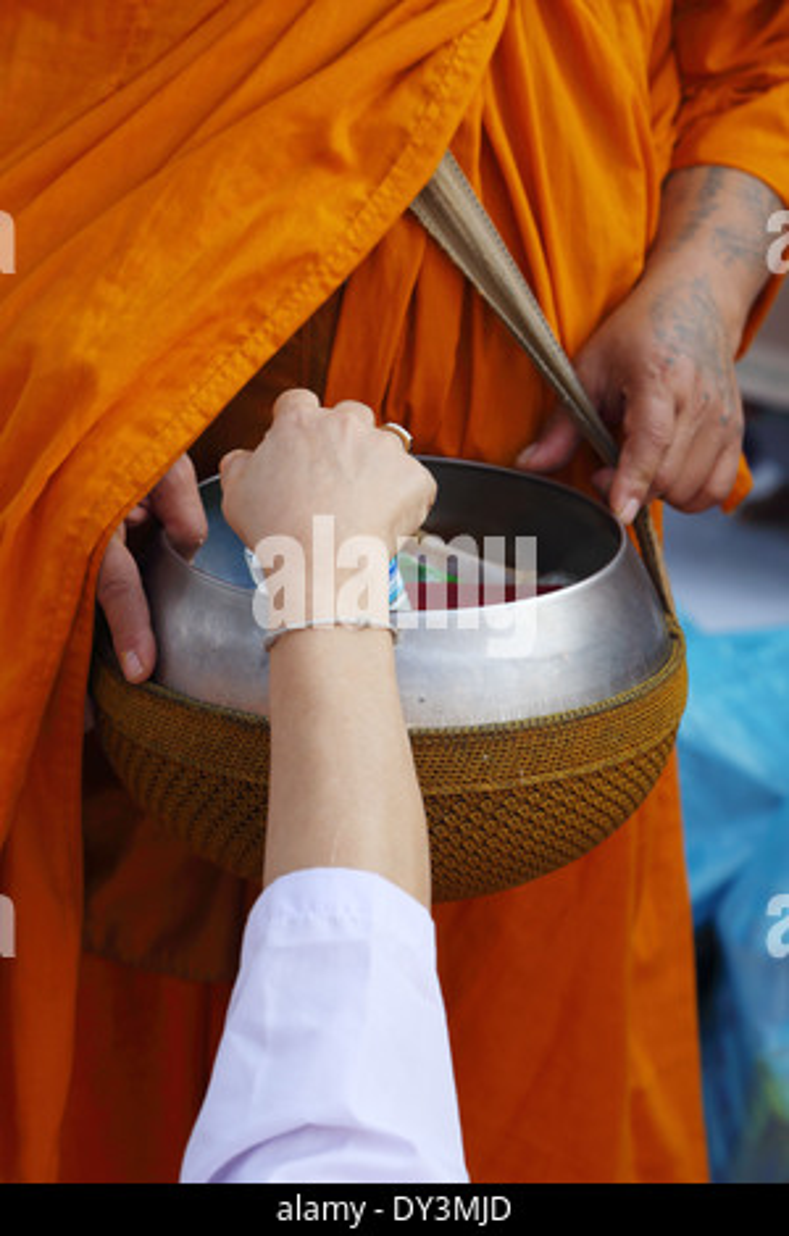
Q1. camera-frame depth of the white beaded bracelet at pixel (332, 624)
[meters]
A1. Approx. 0.786 meters

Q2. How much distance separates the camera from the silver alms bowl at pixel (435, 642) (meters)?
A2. Approx. 0.864 meters

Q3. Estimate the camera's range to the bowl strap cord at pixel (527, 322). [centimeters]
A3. Approx. 97.4 centimeters

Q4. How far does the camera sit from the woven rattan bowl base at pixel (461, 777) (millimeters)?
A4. Approx. 854 millimeters

